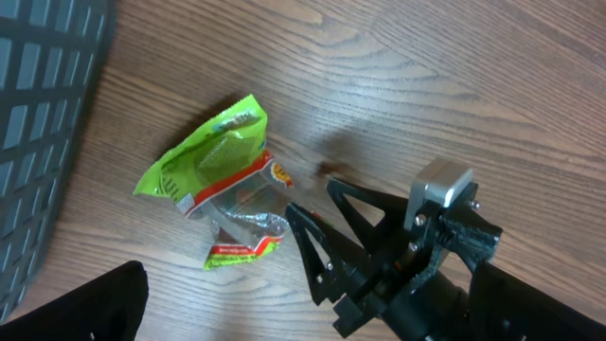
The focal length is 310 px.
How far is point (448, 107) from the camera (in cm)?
32.6
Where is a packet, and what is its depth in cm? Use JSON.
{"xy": [220, 175], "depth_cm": 27.1}
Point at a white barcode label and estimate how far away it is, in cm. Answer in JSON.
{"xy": [186, 203], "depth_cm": 26.3}
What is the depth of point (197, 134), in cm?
27.6
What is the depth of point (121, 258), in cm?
33.0
